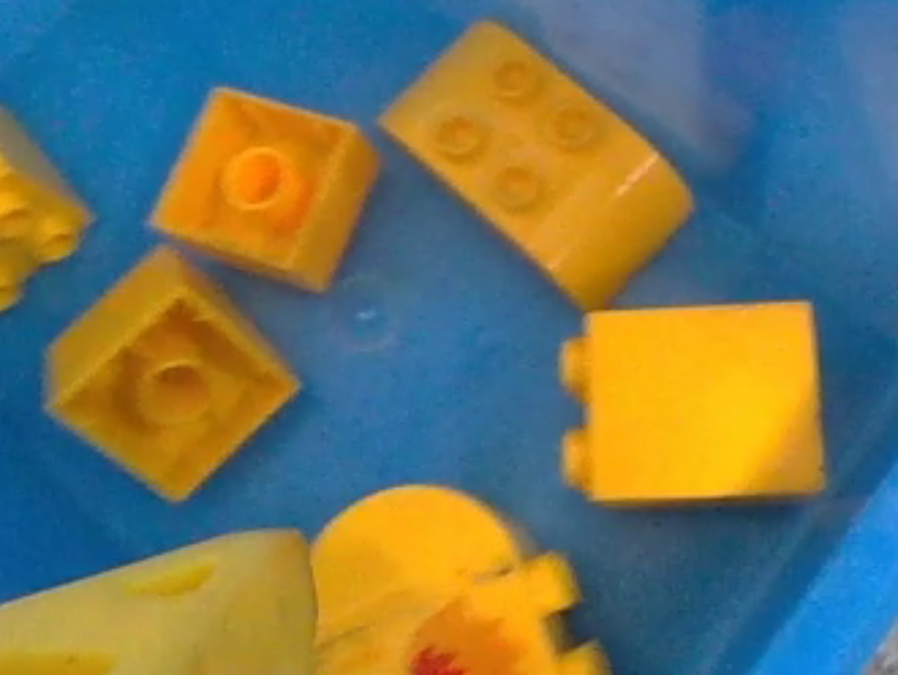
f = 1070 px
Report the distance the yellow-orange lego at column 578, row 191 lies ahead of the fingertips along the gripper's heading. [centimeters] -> 11.8
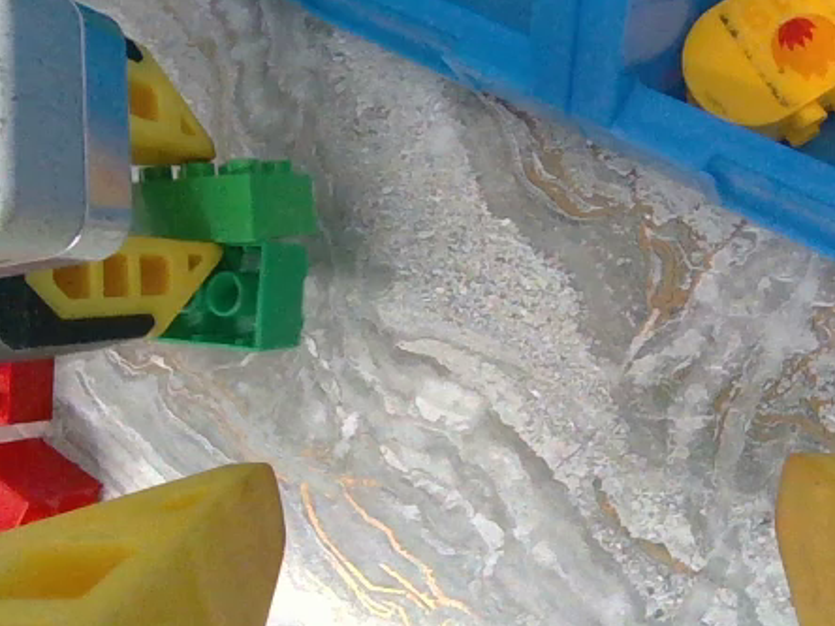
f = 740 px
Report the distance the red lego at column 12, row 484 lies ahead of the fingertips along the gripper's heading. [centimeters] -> 12.2
